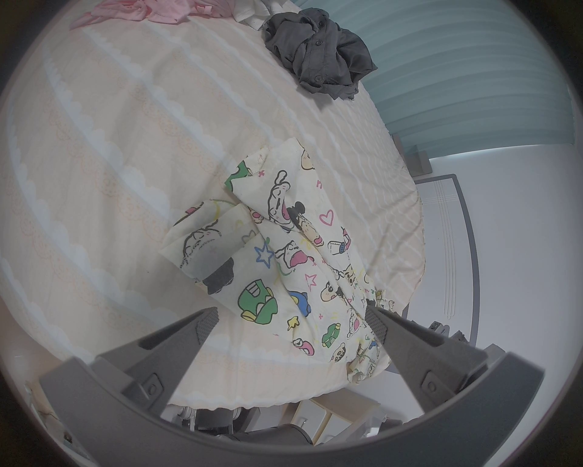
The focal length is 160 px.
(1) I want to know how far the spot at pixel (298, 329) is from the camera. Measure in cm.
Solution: 17.7 centimetres.
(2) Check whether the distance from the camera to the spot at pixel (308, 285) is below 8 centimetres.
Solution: Nope.
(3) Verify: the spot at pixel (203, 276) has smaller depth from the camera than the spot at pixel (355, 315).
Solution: Yep.
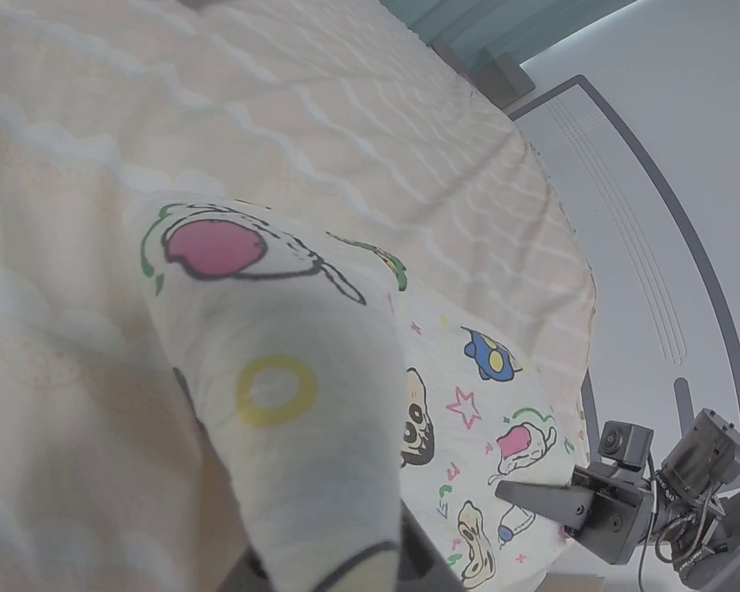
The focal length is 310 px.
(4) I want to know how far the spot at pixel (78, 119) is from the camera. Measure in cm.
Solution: 9.7 centimetres.
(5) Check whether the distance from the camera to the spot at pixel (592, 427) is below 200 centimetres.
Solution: Yep.
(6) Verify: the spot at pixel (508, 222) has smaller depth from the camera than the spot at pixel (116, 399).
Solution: Nope.
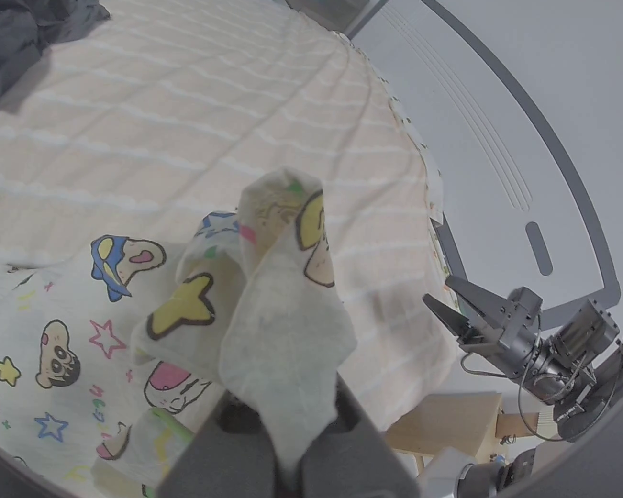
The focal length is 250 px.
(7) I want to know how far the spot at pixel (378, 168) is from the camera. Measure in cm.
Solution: 52.0 centimetres.
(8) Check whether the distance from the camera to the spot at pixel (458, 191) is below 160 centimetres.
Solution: Yep.
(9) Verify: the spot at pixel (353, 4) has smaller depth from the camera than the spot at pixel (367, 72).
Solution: Nope.
